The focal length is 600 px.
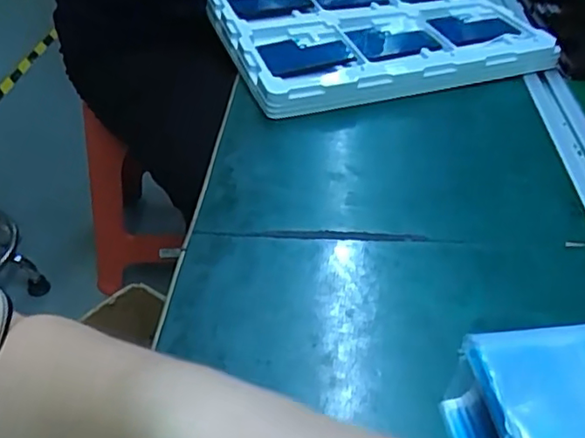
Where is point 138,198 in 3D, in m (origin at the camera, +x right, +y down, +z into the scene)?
(-0.410, -0.054, 1.603)

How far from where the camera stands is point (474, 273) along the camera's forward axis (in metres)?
0.405

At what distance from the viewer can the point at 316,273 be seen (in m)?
0.409

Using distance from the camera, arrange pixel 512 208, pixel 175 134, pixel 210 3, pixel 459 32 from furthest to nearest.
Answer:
pixel 175 134, pixel 210 3, pixel 459 32, pixel 512 208

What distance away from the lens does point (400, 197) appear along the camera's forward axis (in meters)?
0.467

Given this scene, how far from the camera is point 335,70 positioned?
0.587 meters

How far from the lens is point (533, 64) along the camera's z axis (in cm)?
61.9

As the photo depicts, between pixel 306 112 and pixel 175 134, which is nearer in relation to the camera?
pixel 306 112

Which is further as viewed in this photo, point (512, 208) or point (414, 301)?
point (512, 208)

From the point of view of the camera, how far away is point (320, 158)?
0.514 metres

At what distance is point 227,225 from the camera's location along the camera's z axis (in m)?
0.449

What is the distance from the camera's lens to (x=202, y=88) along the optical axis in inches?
41.04

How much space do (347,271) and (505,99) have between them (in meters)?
0.303

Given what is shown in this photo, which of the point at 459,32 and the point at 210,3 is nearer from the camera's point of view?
the point at 459,32

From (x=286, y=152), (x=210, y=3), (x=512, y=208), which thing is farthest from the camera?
(x=210, y=3)

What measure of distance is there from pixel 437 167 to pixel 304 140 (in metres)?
0.124

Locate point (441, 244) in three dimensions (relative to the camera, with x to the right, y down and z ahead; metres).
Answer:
(0.106, 0.018, 0.427)

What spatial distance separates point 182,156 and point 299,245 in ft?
2.585

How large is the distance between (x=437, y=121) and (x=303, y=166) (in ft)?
0.511

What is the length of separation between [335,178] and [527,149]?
0.175 m

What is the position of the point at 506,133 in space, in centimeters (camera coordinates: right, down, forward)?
(19.4, -7.8, 54.2)

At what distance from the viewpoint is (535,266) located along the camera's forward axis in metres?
0.412

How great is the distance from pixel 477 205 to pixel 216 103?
68.2 centimetres
